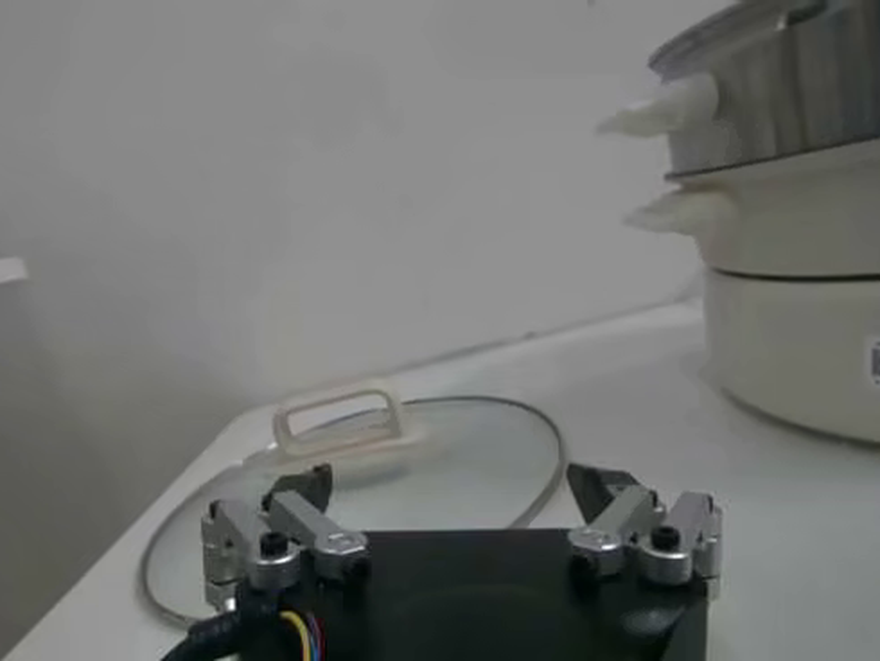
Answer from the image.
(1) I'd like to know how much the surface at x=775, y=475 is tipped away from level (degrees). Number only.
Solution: 0
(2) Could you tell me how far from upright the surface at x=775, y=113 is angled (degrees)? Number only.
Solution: 4
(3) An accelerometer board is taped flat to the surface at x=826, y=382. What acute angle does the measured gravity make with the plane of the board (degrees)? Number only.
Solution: 0
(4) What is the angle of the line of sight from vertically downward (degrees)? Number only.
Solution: 79
